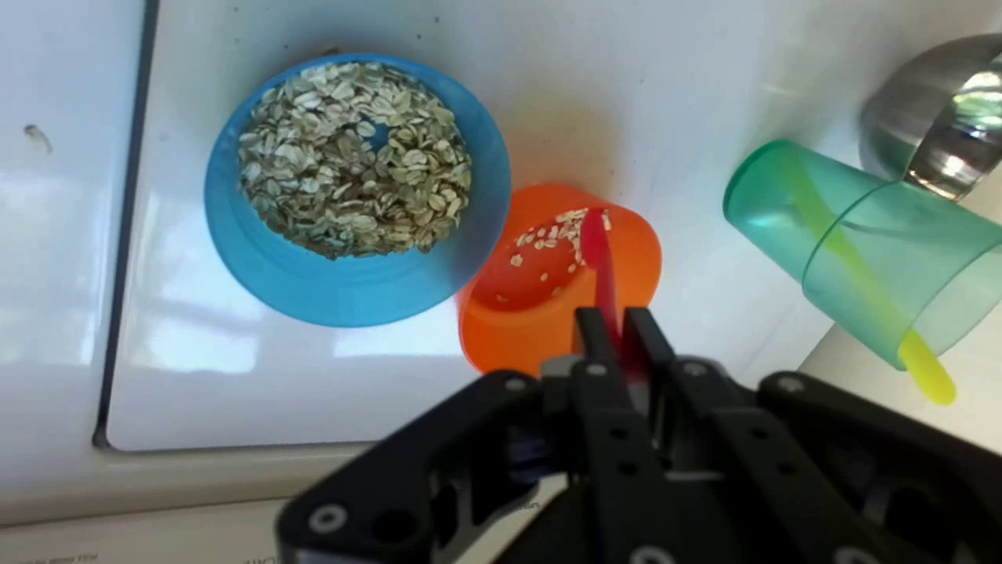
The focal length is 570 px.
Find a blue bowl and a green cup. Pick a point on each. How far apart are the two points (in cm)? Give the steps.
Blue bowl: at (346, 292), depth ≈ 26.8 cm
Green cup: at (888, 253), depth ≈ 29.0 cm
Difference across the image ≈ 26.8 cm
Depth difference = 29.0 - 26.8 = 2.2 cm
Straight-line distance = √(difference across the image² + depth difference²) = √(26.8² + 2.2²) = 26.9 cm
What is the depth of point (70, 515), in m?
0.312
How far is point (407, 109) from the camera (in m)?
0.240
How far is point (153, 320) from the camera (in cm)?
27.3
